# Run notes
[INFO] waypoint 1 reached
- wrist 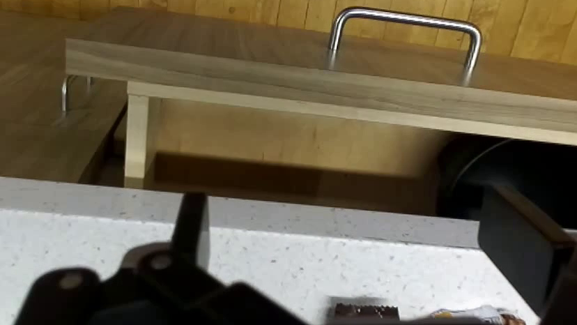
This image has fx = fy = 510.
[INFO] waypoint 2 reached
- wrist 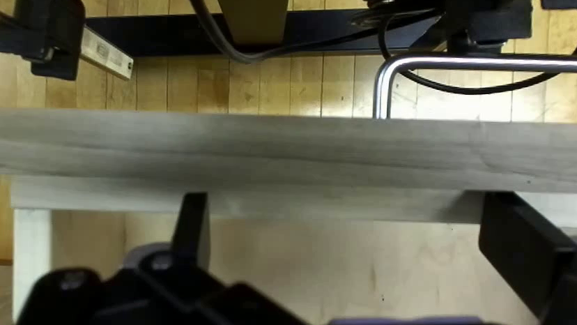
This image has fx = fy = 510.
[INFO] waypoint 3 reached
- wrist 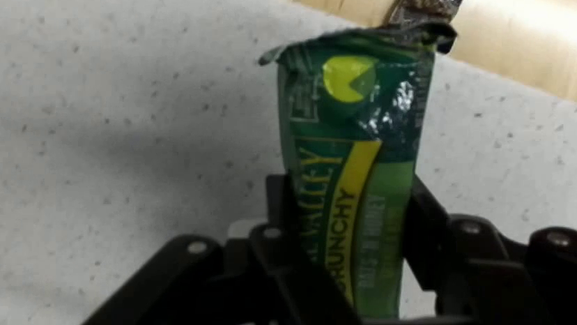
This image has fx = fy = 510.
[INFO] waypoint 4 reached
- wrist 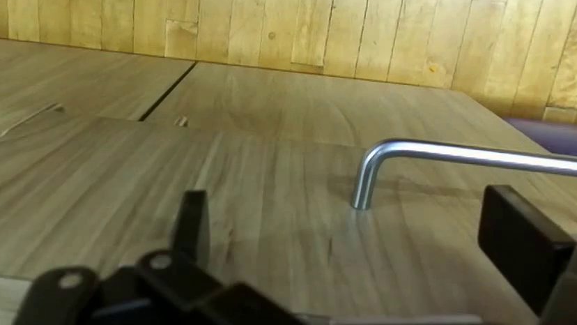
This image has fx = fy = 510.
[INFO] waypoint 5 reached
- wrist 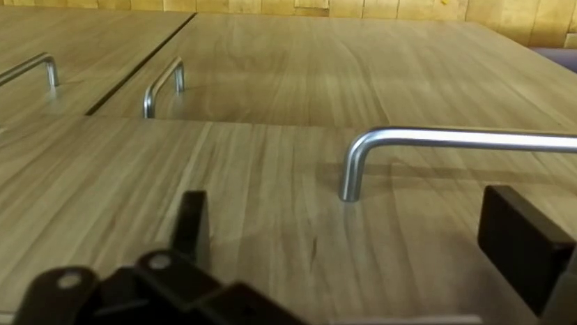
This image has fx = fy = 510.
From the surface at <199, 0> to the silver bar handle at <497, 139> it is 75.2 centimeters.
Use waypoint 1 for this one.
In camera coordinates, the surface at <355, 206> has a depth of 44.5 centimeters.
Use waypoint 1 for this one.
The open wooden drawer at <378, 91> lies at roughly 28.3 centimeters from the camera.
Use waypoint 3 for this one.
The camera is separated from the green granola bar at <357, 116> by 13.8 centimeters.
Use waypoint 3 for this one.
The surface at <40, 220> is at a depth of 20.3 centimeters.
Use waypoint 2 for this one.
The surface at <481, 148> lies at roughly 14.7 centimeters from the camera.
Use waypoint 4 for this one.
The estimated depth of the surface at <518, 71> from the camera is 91.6 centimeters.
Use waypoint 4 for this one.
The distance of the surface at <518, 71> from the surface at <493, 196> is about 84.5 centimeters.
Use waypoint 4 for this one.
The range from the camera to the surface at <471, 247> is 23.0 centimeters.
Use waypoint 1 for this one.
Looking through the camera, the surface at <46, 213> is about 24.9 centimeters away.
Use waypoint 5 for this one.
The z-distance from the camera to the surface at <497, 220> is 15.6 centimeters.
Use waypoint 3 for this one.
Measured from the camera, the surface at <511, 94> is 20.6 centimeters away.
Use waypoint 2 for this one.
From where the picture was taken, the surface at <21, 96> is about 96.6 centimeters away.
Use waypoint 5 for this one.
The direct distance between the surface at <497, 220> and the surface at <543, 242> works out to 2.4 centimeters.
